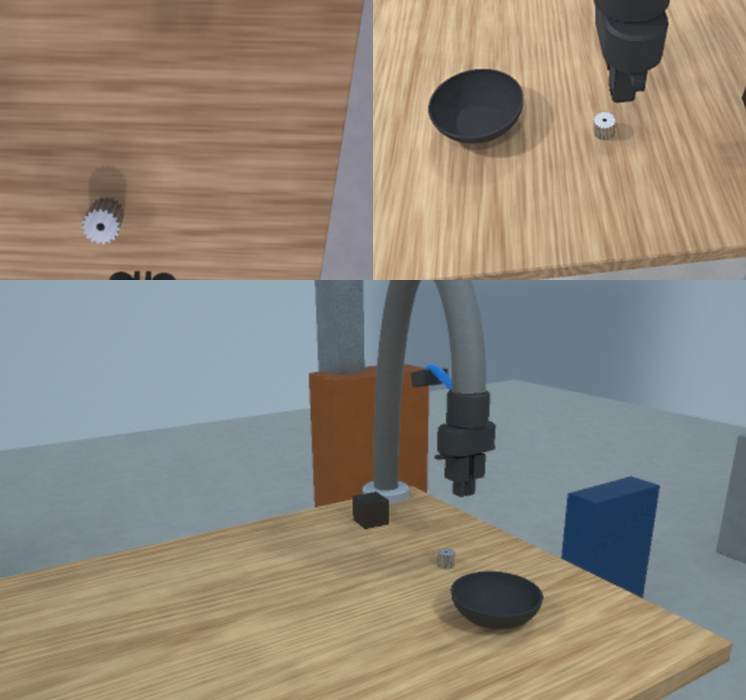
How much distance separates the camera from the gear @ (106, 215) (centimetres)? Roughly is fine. ~24 centimeters
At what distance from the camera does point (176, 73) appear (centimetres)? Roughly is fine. ~25 centimeters
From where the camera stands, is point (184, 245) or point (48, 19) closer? point (48, 19)
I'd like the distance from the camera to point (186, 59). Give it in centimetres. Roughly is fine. ~25 centimeters
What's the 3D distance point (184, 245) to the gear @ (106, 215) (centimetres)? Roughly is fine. ~7 centimeters
